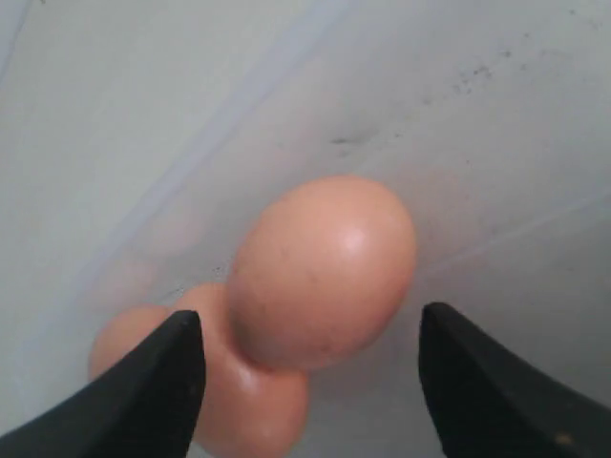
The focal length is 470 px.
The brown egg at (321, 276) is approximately 43mm in width.
